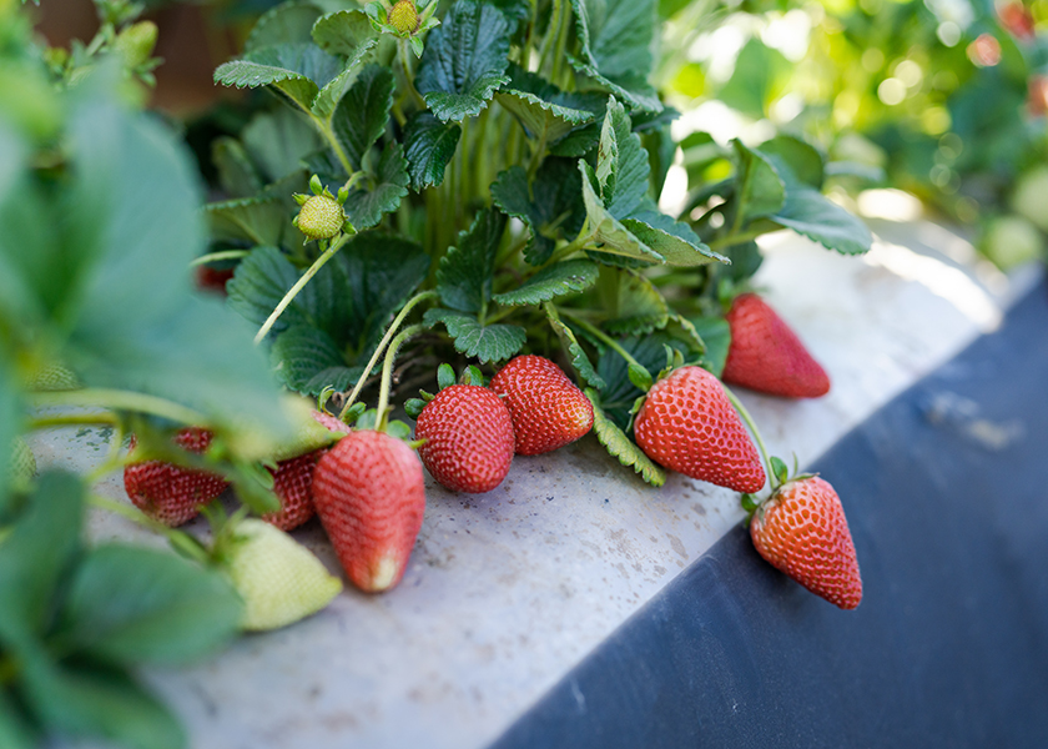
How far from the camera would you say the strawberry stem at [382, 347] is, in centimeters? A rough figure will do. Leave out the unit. 34
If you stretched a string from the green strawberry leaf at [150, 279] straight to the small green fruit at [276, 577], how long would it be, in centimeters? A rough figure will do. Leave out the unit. 9
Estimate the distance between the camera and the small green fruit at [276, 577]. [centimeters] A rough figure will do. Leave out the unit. 26
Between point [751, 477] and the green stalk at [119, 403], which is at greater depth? point [751, 477]
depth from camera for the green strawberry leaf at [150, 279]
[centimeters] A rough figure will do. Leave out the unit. 22
